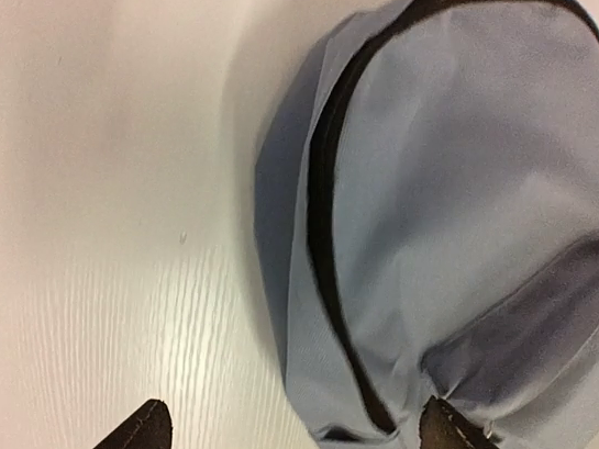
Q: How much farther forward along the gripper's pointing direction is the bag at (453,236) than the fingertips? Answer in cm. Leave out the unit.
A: 10.6
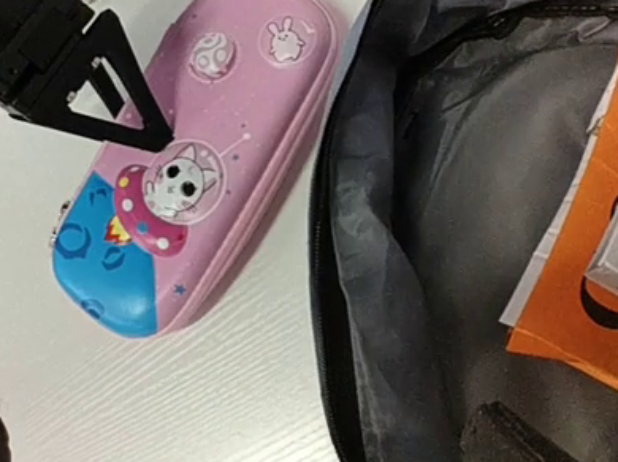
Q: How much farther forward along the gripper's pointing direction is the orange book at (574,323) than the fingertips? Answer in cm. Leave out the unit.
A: 8.1
